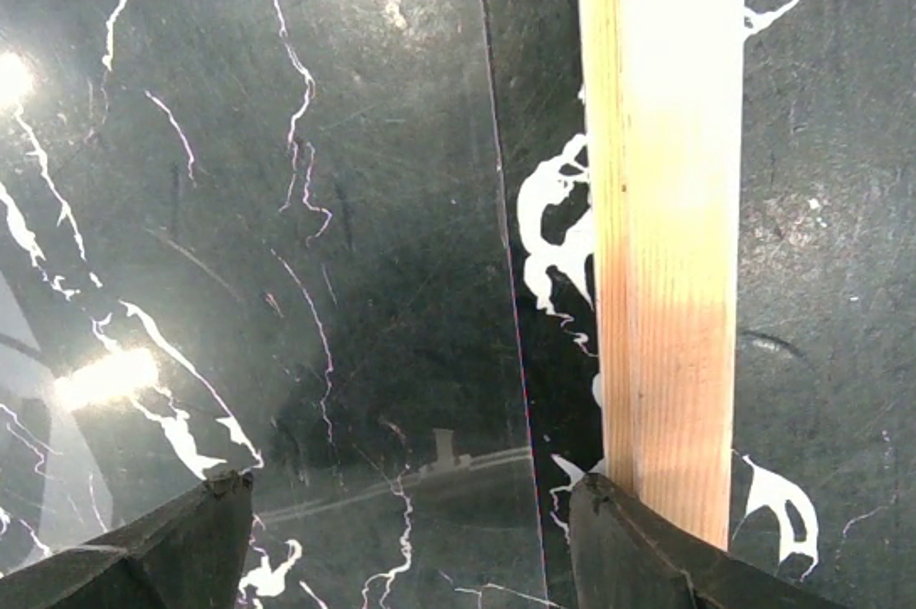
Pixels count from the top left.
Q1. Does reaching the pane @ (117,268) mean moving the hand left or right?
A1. Left

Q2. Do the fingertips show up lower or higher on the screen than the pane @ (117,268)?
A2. Lower

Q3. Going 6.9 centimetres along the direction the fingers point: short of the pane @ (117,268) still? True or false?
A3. False

